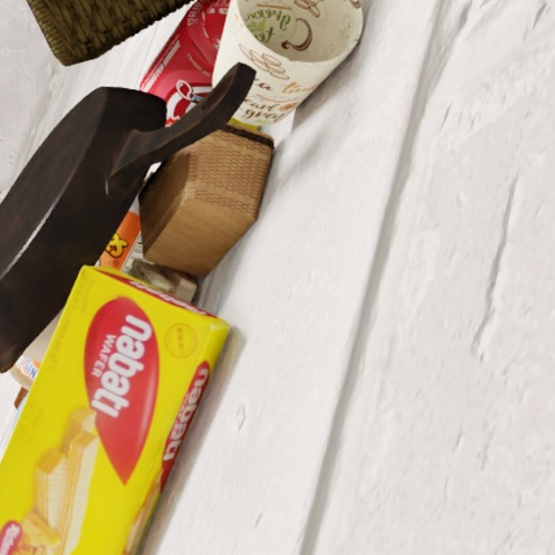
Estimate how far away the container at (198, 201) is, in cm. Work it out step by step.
Edges: (231, 124), (186, 273)
Actual size across the line of sight: about 10.7 cm
Size in the image = sqrt((231 - 186)^2 + (273 - 124)^2) = 156 px
Focal length: about 1190 px
Distance from the camera = focal length * actual size / size in the image = 1190 * 10.7 / 156 = 81.6 cm
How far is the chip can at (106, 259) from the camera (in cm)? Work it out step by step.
Edges: (140, 218), (18, 384)
Actual size across the line of sight: about 18.3 cm
Size in the image = sqrt((140 - 18)^2 + (384 - 218)^2) = 206 px
Distance from the camera = focal length * actual size / size in the image = 1190 * 18.3 / 206 = 105.7 cm
